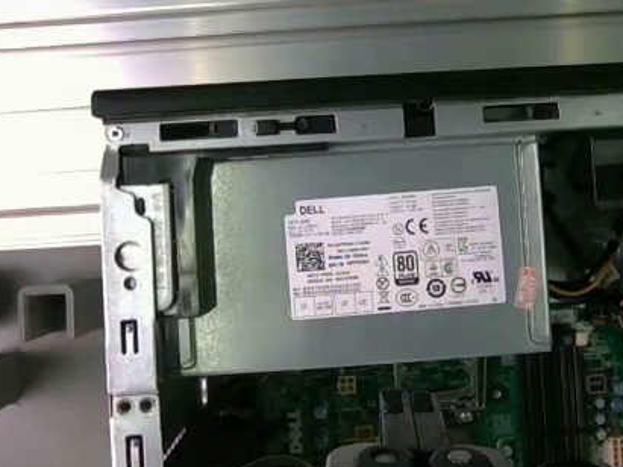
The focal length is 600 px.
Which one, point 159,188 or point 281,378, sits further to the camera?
point 281,378

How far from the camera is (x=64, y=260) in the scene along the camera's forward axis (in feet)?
1.26

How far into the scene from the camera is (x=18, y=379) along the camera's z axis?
1.259ft

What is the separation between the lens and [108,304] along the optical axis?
8.16 inches

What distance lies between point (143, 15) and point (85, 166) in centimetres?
10.1

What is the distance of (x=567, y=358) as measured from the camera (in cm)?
34.7

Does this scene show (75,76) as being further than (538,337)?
Yes

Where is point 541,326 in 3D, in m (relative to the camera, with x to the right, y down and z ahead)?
(0.084, 0.034, 0.213)

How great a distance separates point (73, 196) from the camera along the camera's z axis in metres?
0.39

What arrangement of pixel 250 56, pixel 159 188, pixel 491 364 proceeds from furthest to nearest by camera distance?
pixel 250 56, pixel 491 364, pixel 159 188

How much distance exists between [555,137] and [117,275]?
16.2 centimetres

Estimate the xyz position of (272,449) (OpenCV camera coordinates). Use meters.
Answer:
(-0.022, 0.126, 0.364)

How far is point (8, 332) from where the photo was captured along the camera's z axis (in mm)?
384

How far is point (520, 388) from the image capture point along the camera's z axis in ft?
1.16

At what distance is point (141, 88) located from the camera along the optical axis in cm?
20.8

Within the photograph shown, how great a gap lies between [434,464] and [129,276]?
0.13 metres

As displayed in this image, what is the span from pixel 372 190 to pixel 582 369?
0.21 m

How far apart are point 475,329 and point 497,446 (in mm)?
174

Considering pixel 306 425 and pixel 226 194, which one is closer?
pixel 226 194

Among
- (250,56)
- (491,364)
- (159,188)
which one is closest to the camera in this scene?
(159,188)

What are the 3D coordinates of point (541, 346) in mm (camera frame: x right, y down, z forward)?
(84, 41, 214)

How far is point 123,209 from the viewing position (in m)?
0.21
